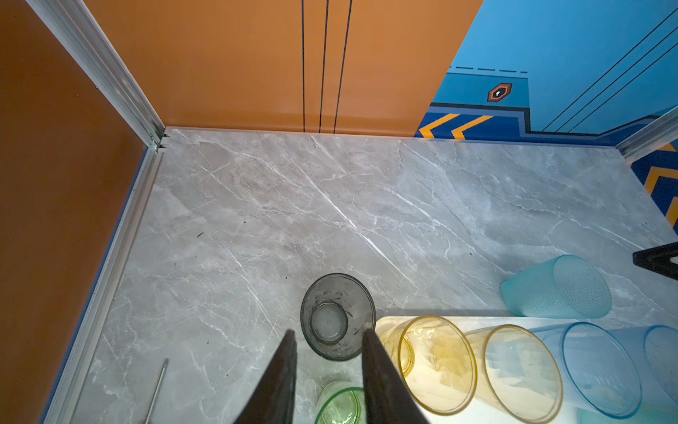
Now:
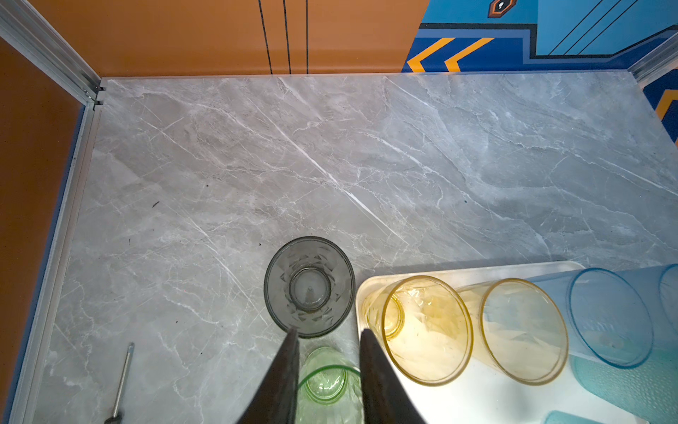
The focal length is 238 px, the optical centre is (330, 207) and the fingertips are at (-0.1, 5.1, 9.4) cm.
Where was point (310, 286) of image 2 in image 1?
[328, 320]
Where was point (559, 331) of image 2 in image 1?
[555, 378]
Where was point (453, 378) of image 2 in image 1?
[459, 410]
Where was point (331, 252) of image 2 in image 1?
[355, 288]
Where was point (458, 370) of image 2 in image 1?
[464, 403]
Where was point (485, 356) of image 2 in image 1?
[488, 393]
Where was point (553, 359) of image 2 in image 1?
[550, 403]
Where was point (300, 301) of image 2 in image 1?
[319, 334]
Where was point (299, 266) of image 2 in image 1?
[321, 300]
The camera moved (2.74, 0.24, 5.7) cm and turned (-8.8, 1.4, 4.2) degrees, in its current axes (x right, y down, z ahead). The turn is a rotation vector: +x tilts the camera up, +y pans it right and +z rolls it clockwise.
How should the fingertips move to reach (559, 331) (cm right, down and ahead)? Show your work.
Match in image 1: (555, 378)
Lens distortion: small
Without the rotation = (555, 378) rotated by (8.8, -1.4, -4.2) degrees = (536, 311)
Parallax in x = 536 − 559 = -23 px
Pixels from centre = 536 − 330 = 206 px
Depth = (focal length × move right − pixels from centre × move ahead) ÷ parallax = (238 × 2.74 − 206 × 5.7) ÷ (-23) = (652.12 − 1174.2) ÷ (-23) = -522.08 ÷ (-23) = 22.7 cm
Right of the camera ≈ 21.9 cm
Down from the camera ≈ 11.1 cm
Offset = (right, down, depth) − fingertips = (21.9, 11.1, 22.7) − (-0.1, 5.1, 9.4) = (22.0, 6.0, 13.3) cm
Between the fingers? no
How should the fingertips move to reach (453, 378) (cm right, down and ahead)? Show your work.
Match in image 1: (459, 410)
Lens distortion: small, but non-square pixels can throw off triangulation
Depth ≈ 19.6 cm
Right of the camera ≈ 10.1 cm
Down from the camera ≈ 13.2 cm
Offset = (right, down, depth) − fingertips = (10.1, 13.2, 19.6) − (-0.1, 5.1, 9.4) = (10.2, 8.1, 10.2) cm
Between the fingers? no
